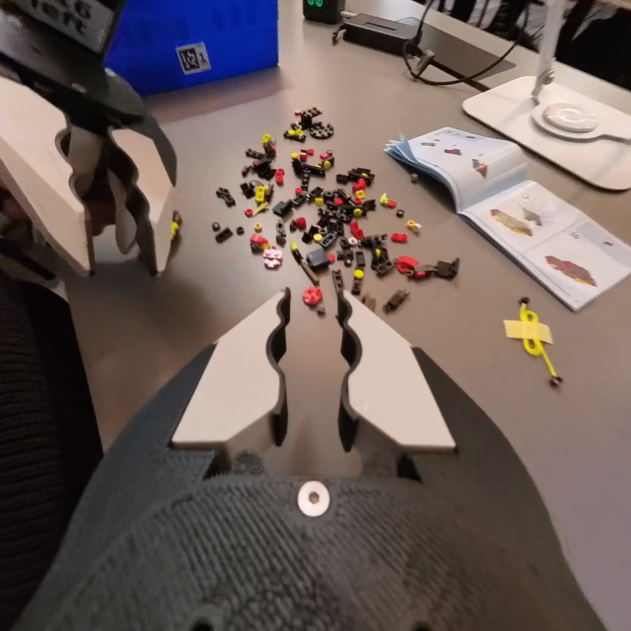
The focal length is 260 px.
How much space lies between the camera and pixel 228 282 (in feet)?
0.78

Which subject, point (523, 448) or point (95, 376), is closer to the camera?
point (523, 448)

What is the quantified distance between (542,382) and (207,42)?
1.852 feet

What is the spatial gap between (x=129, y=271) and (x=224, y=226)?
9.6 cm

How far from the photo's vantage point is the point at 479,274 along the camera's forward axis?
9.46 inches

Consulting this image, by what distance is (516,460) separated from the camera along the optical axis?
60 millimetres

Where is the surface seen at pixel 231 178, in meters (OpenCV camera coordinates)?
(-0.096, -0.158, 0.305)

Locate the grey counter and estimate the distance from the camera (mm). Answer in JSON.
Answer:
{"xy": [136, 324], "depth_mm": 220}

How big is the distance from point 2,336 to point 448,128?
484 mm

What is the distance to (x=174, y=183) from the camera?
164mm

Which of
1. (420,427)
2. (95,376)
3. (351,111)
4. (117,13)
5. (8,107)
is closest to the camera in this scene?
(420,427)

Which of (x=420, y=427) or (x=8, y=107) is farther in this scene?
(x=8, y=107)

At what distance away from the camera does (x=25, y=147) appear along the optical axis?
11.2 cm

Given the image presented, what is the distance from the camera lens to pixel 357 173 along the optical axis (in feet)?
0.98

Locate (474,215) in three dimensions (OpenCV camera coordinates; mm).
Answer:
(162, -102, 269)

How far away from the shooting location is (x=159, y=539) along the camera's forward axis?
45 mm

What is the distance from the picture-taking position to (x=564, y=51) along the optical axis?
138.0cm

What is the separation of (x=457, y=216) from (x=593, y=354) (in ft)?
0.54
